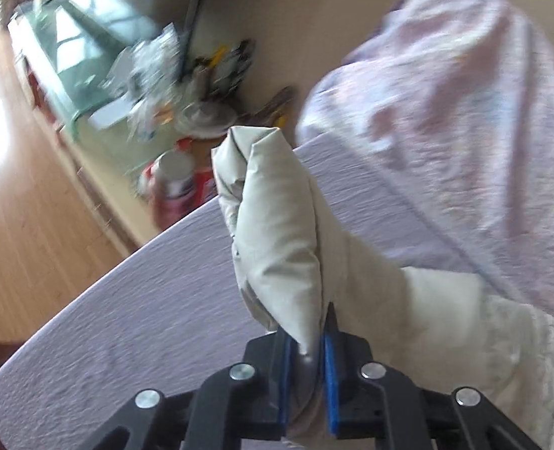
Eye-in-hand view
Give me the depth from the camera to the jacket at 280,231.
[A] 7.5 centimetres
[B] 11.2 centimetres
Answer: B
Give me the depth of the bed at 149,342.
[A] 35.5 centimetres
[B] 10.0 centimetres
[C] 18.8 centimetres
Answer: C
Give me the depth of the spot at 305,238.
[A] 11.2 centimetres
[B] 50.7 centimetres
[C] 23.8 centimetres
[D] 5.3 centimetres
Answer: A
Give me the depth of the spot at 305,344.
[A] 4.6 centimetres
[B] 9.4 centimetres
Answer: B
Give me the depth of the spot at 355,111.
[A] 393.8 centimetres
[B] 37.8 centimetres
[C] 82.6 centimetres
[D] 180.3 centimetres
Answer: B
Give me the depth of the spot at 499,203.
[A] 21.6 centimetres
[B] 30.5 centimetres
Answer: B
